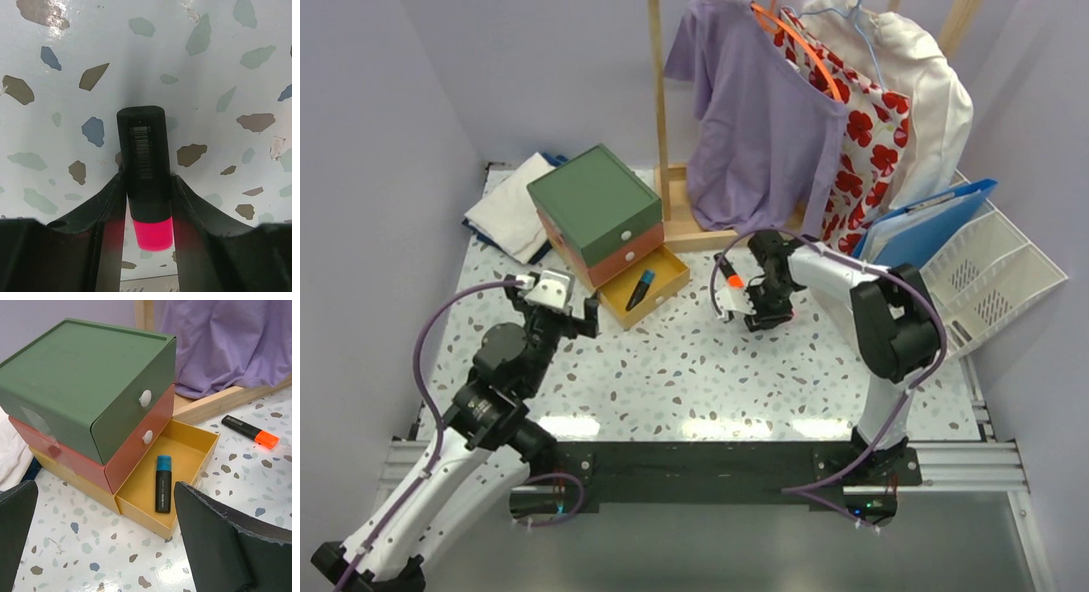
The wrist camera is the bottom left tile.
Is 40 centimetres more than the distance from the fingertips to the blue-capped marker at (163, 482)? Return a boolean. True
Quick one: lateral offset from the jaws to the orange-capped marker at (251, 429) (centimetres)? 26.4 centimetres right.
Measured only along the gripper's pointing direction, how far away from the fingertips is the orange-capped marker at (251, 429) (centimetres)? About 24.2 centimetres.
